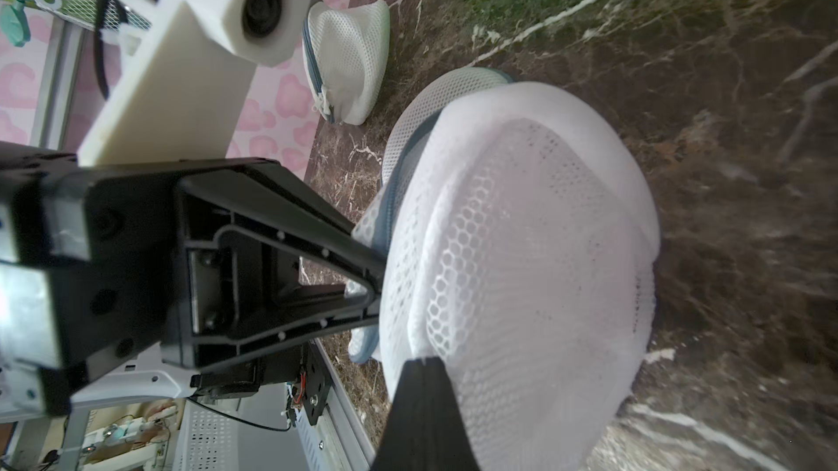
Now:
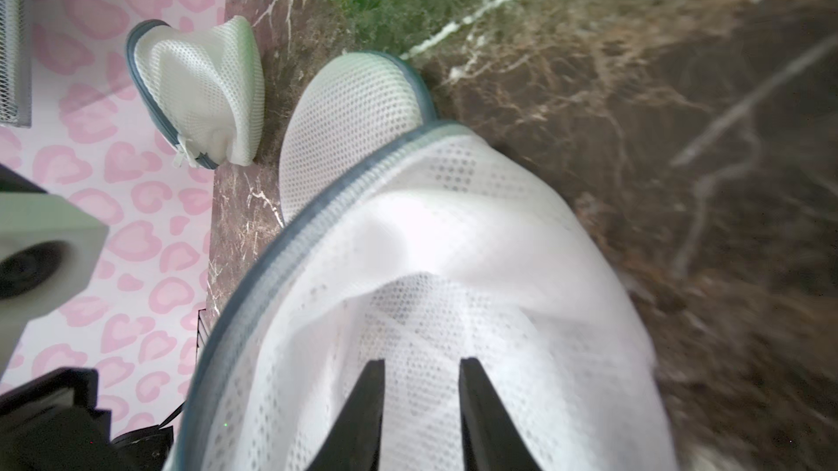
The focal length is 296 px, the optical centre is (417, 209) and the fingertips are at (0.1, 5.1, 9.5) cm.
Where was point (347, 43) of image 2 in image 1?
[480, 20]
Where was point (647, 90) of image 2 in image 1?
[769, 30]
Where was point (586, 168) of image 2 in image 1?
[706, 91]
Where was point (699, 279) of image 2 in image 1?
[801, 160]
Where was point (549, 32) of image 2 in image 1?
out of view
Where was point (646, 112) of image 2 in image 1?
[766, 45]
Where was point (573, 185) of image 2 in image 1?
[692, 105]
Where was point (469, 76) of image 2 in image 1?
[602, 34]
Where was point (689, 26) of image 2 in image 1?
out of view
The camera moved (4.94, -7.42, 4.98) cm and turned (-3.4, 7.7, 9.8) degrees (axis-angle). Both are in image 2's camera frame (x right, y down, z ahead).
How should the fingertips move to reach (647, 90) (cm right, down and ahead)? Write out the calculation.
In image 1: (769, 30)
Lens distortion: small
Without the rotation = (769, 30) rotated by (3.4, -7.7, -9.8) degrees = (665, -20)
Shift in y = -20 - 90 = -110 px
Pixels from centre = -20 - 209 = -229 px
Depth = (focal length * move down - pixels from centre * move ahead) / shift = (296 * (-7.42) - (-229) * 4.98) / (-110) = (-2196.32 - (-1140.42)) / (-110) = -1055.9 / (-110) = 9.6 cm
Right of the camera ≈ 7.5 cm
Down from the camera ≈ -3.6 cm
Offset = (right, down, depth) - fingertips = (7.5, -3.6, 9.6) - (0.1, 5.1, 9.5) = (7.4, -8.7, 0.1) cm
Between the fingers? no
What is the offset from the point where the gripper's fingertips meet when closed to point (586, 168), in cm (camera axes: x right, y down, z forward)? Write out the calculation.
In image 1: (706, 91)
Lens distortion: small
Without the rotation = (706, 91) rotated by (3.4, -7.7, -9.8) degrees = (621, 43)
Shift in y = 43 - 168 = -125 px
Pixels from centre = 43 - 209 = -166 px
Depth = (focal length * move down - pixels from centre * move ahead) / shift = (296 * (-7.42) - (-166) * 4.98) / (-125) = (-2196.32 - (-826.68)) / (-125) = -1369.64 / (-125) = 11.0 cm
Right of the camera = (x - centre x) * depth / focal length = (586 - 417) * 11.0 / 296 = 6.3 cm
Down from the camera = (y - centre y) * depth / focal length = (168 - 209) * 11.0 / 296 = -1.5 cm
Offset = (right, down, depth) - fingertips = (6.3, -1.5, 11.0) - (0.1, 5.1, 9.5) = (6.2, -6.6, 1.5) cm
Between the fingers? no
